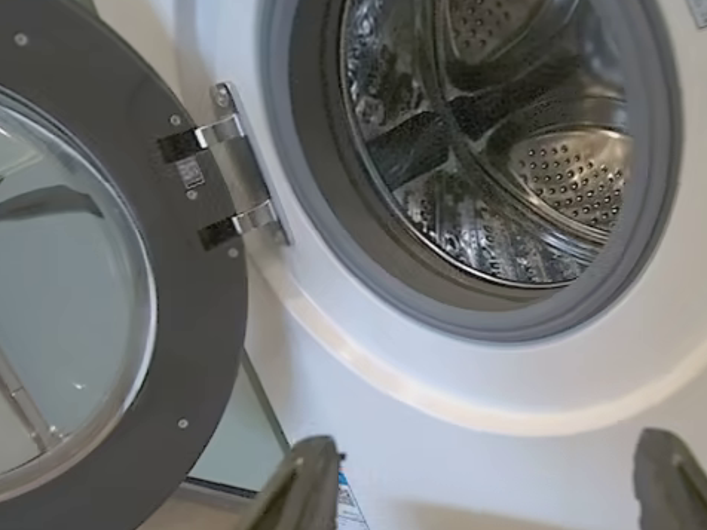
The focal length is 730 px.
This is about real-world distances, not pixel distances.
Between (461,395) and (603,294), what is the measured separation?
0.596 ft

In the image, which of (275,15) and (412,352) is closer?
(275,15)

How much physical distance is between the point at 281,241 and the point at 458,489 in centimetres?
28.7

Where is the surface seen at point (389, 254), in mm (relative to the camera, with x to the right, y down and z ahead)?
(33, -7, 632)

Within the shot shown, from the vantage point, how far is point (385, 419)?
69.2 centimetres

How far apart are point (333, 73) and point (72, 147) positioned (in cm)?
20.9

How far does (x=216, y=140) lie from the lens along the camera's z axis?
63.9 centimetres

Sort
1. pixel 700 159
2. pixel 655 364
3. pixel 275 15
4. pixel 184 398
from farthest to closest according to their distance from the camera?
1. pixel 184 398
2. pixel 275 15
3. pixel 655 364
4. pixel 700 159

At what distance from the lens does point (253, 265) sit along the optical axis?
0.700m

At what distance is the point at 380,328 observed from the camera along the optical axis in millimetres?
656

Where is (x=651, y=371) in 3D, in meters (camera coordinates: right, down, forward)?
(0.216, 0.078, 0.497)

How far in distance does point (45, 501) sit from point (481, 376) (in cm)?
35.2

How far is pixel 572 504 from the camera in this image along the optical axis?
0.590 metres

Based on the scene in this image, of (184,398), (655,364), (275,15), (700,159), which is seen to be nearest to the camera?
(700,159)

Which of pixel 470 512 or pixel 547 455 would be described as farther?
pixel 470 512

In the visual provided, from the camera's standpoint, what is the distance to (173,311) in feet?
2.025

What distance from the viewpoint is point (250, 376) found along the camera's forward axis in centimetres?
80.4

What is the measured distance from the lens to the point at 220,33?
61.6cm

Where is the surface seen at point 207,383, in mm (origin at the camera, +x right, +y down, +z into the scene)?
(-124, 105, 650)

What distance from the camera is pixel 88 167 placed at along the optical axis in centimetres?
57.6

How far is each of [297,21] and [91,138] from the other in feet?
0.568

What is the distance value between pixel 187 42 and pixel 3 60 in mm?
142
